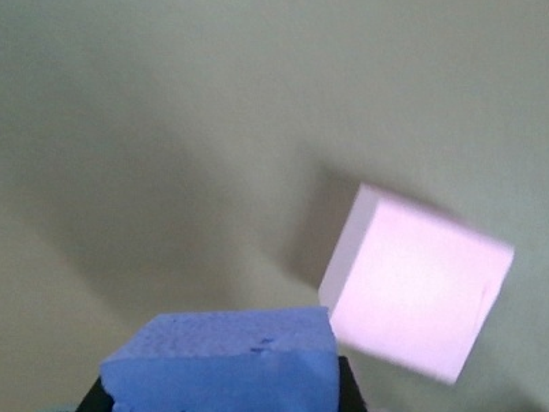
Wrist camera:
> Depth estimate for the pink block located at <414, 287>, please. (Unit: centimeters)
22.3 centimetres
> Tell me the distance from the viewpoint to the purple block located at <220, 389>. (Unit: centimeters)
12.3 centimetres
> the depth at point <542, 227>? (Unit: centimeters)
27.6 centimetres
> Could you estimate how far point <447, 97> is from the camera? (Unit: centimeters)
26.9 centimetres
